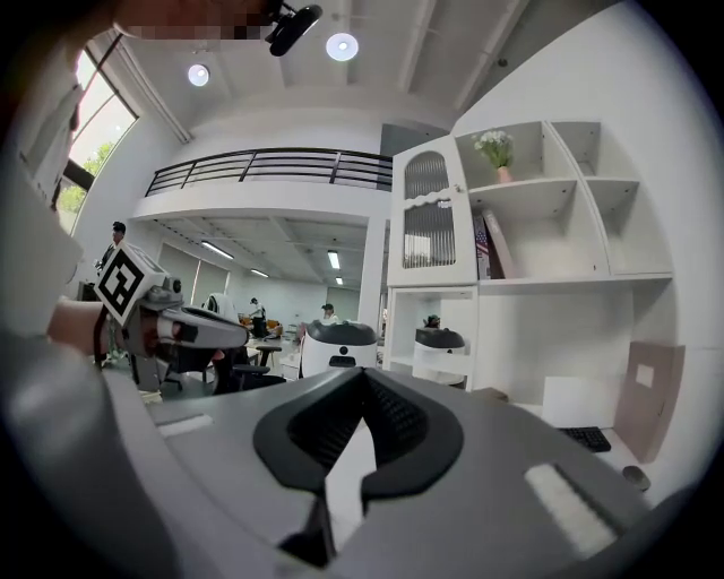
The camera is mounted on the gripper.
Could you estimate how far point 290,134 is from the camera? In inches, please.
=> 98.6 in
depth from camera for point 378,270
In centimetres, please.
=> 203.3 cm
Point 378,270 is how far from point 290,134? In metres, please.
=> 3.248 m
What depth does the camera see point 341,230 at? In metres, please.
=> 3.113 m
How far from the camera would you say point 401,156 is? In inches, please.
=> 27.6 in
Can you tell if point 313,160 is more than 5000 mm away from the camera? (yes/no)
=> no
